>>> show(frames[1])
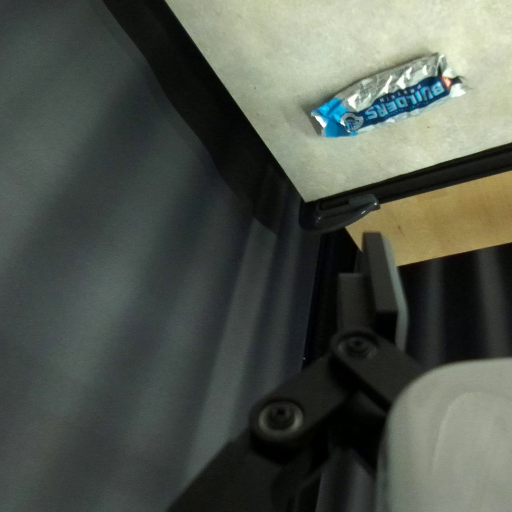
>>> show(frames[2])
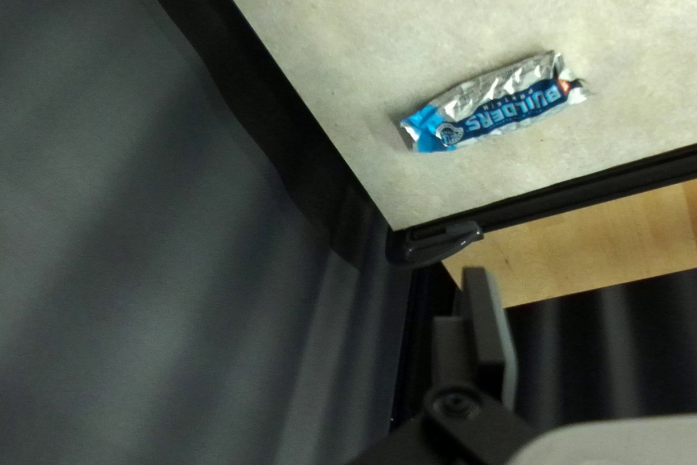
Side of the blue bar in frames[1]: right.
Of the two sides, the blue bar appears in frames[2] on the right.
